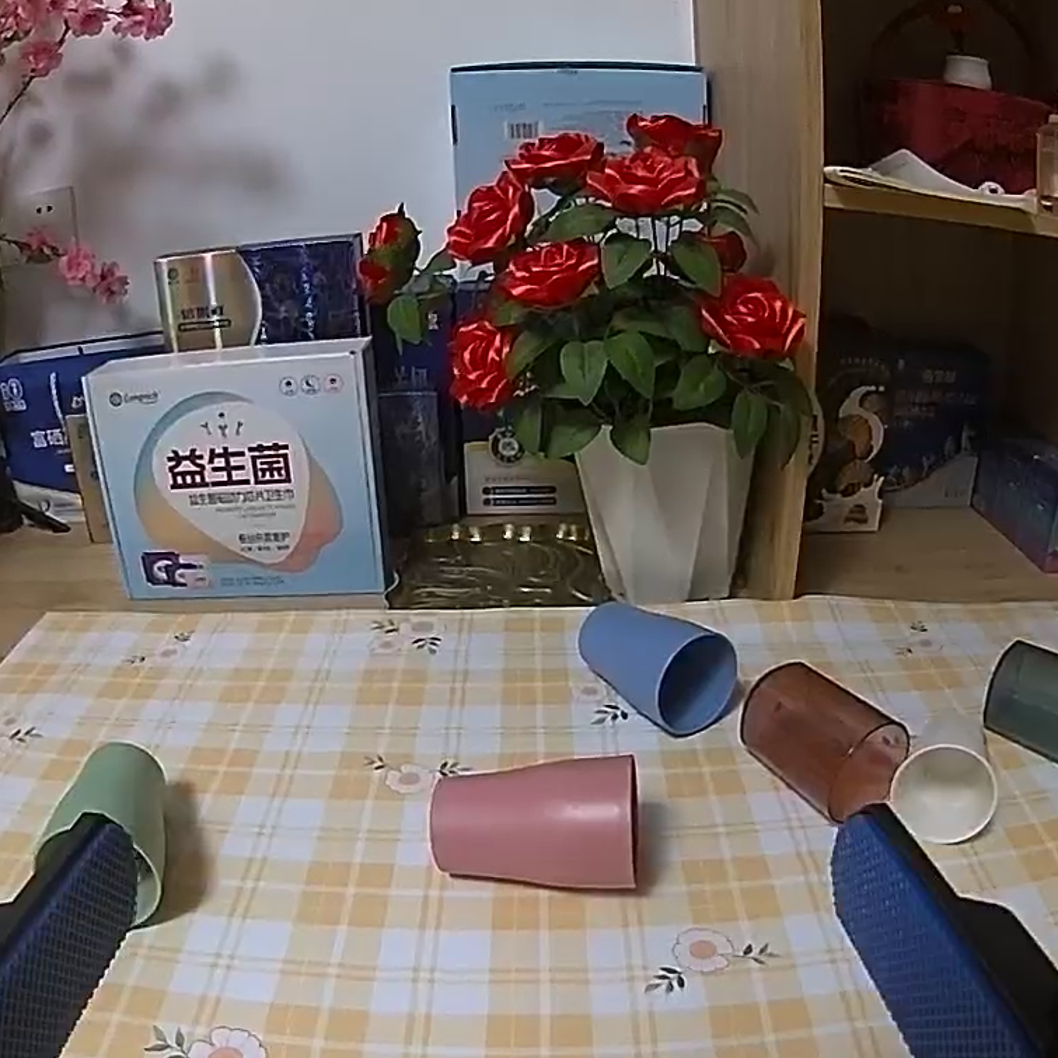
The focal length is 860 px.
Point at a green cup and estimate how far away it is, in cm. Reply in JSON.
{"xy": [122, 784], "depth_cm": 44.1}
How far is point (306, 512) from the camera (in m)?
0.788
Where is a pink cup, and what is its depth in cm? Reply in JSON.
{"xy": [558, 821], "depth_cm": 41.3}
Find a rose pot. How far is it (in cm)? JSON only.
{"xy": [667, 517], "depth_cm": 70.1}
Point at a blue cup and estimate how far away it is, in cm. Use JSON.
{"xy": [691, 683], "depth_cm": 58.6}
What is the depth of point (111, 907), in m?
0.101
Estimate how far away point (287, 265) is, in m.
0.795
